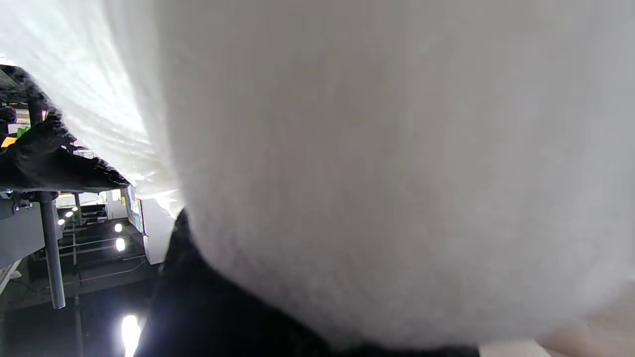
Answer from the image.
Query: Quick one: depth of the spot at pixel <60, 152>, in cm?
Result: 27.8 cm
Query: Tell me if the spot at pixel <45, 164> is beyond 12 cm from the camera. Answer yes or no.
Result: Yes
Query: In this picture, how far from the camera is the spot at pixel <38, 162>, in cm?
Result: 27.1 cm
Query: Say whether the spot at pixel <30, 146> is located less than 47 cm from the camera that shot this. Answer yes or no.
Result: Yes
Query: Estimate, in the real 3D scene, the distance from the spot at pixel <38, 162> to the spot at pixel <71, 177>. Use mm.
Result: 30 mm
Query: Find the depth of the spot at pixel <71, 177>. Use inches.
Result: 11.5 in
